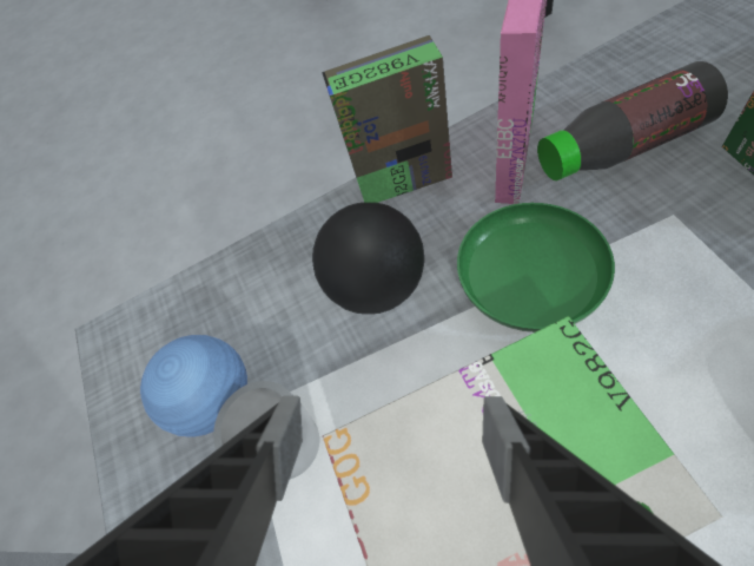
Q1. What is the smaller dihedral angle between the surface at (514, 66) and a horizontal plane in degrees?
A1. 90

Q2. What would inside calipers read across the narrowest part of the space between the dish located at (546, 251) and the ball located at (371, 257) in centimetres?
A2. 2.1

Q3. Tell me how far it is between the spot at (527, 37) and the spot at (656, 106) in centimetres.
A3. 12.6

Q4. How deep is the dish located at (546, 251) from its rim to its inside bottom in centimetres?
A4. 1.2

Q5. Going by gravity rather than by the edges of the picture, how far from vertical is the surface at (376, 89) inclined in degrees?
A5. 0

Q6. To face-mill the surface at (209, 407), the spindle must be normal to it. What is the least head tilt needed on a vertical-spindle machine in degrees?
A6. 65

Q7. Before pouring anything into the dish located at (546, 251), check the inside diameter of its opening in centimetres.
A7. 8.7

